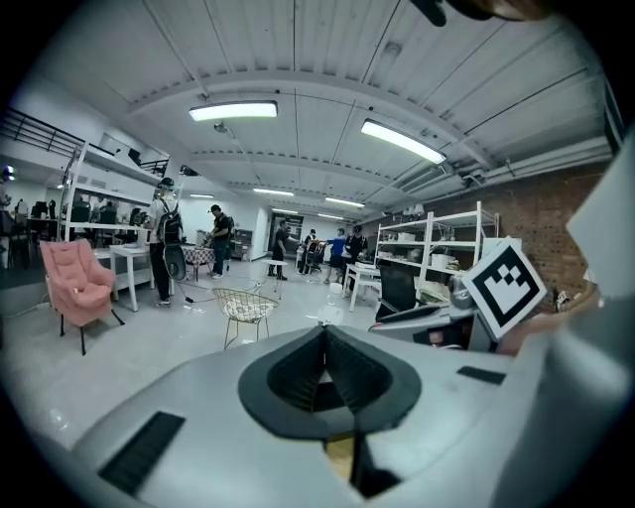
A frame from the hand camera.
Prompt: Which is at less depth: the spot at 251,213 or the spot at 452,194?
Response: spot at 452,194

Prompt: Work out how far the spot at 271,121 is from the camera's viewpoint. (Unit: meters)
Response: 1.91

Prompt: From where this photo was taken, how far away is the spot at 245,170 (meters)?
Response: 3.66

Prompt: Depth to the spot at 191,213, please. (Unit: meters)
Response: 4.52

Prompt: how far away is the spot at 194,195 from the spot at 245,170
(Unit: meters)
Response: 2.63

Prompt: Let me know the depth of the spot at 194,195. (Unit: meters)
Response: 4.43

